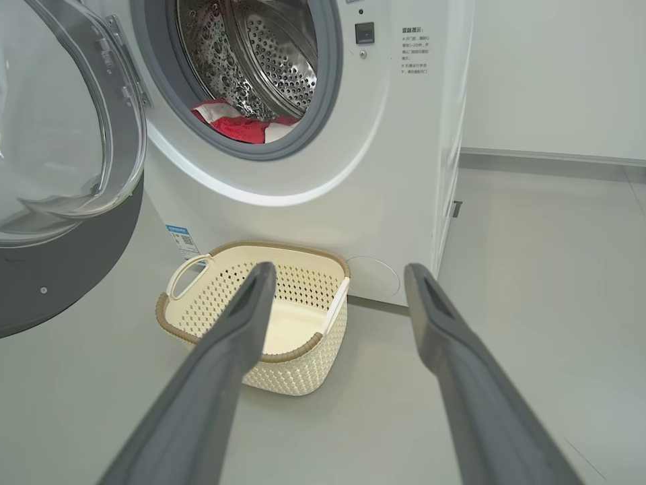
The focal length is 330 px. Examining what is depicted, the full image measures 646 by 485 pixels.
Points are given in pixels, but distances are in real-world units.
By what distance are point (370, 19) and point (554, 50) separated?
0.663 meters

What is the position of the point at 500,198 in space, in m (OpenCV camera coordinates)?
(0.492, -0.122, 0.911)

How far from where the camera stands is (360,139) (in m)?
0.466

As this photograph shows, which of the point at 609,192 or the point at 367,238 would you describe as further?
the point at 609,192

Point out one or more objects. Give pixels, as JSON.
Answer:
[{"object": "dimpled steel drum", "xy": [272, 54]}]

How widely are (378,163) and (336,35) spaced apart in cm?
16.0

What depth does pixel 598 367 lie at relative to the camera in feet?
1.550

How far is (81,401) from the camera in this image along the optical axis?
548mm

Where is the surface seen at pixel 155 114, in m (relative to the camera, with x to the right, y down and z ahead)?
(-0.289, -0.219, 0.583)

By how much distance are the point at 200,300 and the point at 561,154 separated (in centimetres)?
98.4

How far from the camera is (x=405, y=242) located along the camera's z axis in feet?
1.709

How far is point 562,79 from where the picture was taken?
0.803m

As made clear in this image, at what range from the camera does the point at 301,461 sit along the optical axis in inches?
16.65

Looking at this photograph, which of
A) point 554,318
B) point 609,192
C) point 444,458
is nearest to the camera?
point 444,458

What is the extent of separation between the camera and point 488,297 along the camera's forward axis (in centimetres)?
62.4

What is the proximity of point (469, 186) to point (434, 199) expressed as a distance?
601 mm

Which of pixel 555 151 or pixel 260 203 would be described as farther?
pixel 555 151

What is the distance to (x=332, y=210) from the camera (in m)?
0.538
